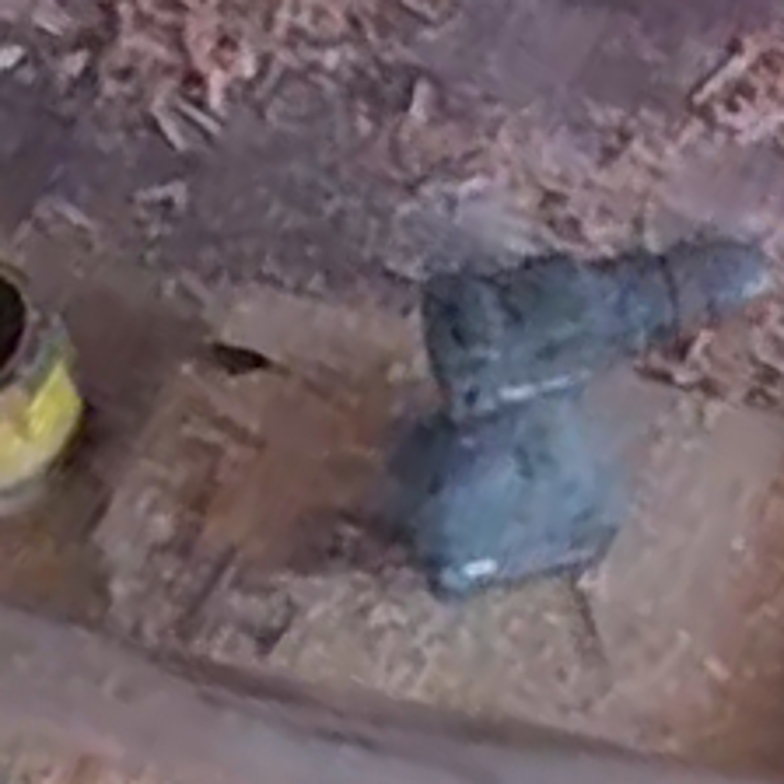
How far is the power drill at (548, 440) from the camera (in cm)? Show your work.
Edges: (422, 290), (761, 290)
True span ≈ 16.4 cm
Span in pixels = 761 - 422 = 339 px
Focal length ≈ 1990 px
Depth = focal length · true span / span in pixels = 1990 · 16.4 / 339 = 96.3 cm
